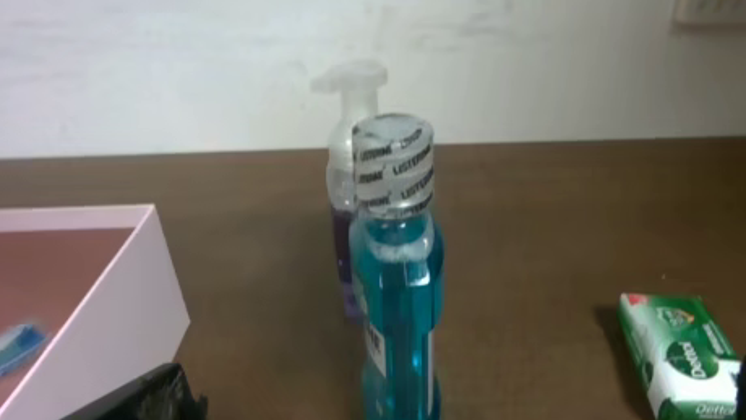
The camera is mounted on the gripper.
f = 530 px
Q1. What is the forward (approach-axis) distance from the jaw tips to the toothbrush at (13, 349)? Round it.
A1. The toothbrush at (13, 349): 18 cm.

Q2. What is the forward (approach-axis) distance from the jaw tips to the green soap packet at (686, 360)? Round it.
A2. The green soap packet at (686, 360): 16 cm.

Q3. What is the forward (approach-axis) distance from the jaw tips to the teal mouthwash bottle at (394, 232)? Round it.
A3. The teal mouthwash bottle at (394, 232): 11 cm.

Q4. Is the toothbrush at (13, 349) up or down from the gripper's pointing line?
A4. It's down in the gripper's frame.

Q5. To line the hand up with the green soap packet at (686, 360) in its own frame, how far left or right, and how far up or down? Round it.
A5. Go 13 cm right and 13 cm down.

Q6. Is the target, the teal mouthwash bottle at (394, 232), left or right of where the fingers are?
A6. It's left for the teal mouthwash bottle at (394, 232).

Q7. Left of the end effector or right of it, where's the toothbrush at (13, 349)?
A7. Looks like left.

